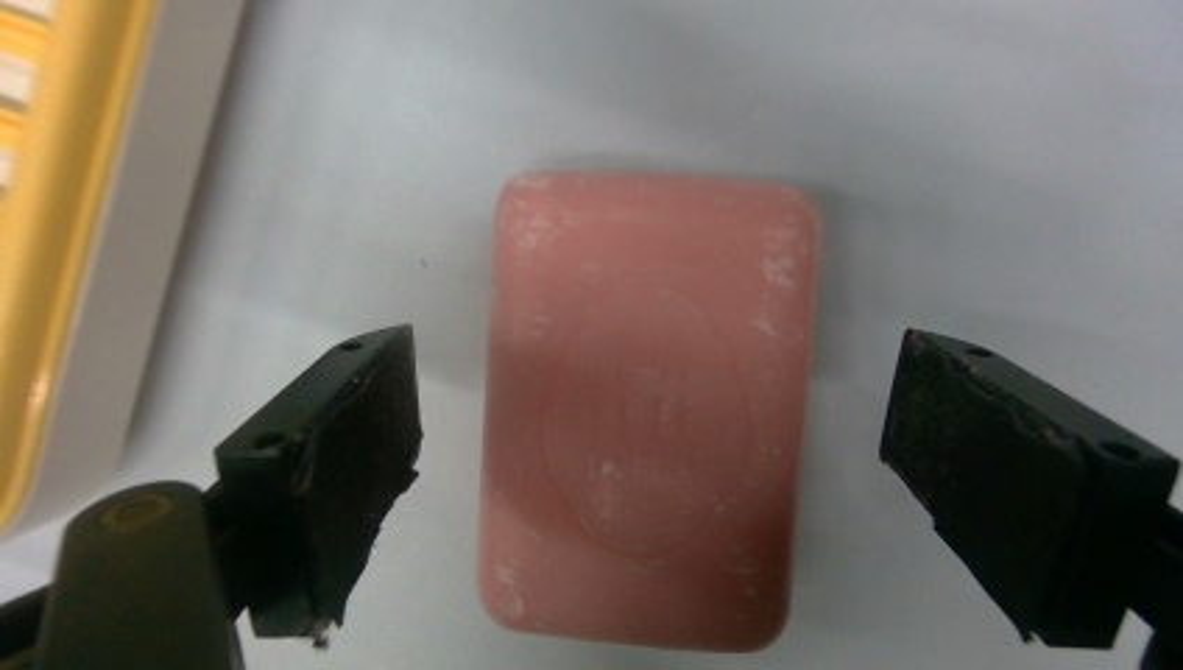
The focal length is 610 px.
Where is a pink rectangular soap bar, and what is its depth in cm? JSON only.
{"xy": [648, 406], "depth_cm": 9.7}
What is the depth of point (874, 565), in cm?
12.7
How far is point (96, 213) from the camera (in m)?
0.095
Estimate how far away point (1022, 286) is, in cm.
12.2
